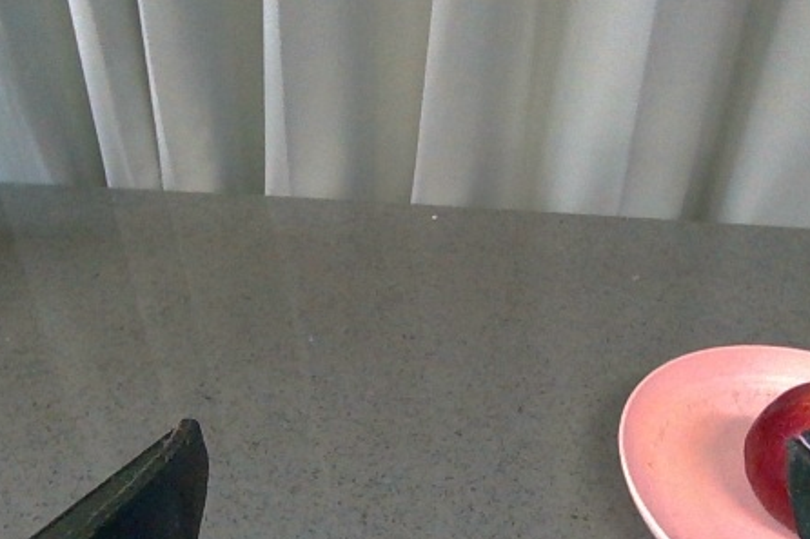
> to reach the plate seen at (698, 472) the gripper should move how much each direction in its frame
Move the gripper 150 millimeters to the right, 226 millimeters down and 233 millimeters forward.
